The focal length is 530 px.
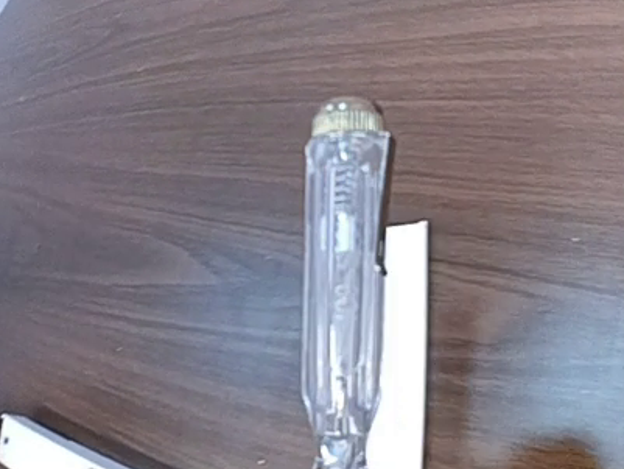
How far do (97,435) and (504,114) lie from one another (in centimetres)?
26.3

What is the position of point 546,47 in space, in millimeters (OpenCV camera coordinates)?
(108, -88, 219)

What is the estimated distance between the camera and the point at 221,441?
0.730 feet

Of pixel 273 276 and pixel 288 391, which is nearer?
pixel 288 391

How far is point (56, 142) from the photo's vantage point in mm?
393

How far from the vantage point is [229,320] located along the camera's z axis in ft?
0.803

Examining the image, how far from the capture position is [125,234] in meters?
0.305

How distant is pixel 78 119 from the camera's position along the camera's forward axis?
0.388m

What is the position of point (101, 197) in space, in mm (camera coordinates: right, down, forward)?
(-139, -26, 332)

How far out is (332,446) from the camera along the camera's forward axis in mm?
82

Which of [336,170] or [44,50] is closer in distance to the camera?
[336,170]

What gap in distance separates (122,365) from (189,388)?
5.2 cm

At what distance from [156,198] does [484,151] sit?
0.187 metres

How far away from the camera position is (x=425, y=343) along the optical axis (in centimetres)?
19.5

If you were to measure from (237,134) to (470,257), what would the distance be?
0.150 m

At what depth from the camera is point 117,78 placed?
0.381 m

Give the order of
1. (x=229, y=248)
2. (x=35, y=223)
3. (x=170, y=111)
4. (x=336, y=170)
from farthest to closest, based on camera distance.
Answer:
(x=35, y=223)
(x=170, y=111)
(x=229, y=248)
(x=336, y=170)

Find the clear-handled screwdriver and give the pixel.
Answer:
[341,309]
